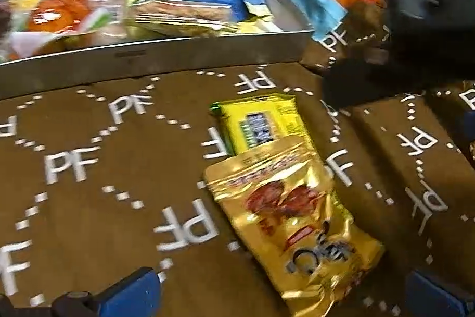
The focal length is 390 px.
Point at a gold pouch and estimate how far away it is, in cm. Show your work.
Pixel: (296, 228)
Edges: (251, 253), (339, 198)
Apparent span = sqrt((339 - 251)**2 + (253 - 198)**2) = 104 px
True span ~ 5.4 cm
Depth = focal length * true span / apparent span = 390 * 5.4 / 104 = 20.2 cm
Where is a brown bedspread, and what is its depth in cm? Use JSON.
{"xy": [47, 192], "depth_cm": 17.6}
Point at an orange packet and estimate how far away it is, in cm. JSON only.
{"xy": [57, 17], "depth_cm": 22.9}
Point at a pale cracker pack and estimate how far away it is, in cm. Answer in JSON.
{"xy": [182, 12], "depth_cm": 26.0}
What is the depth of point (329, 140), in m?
0.252
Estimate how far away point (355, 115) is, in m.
0.276
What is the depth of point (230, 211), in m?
0.192
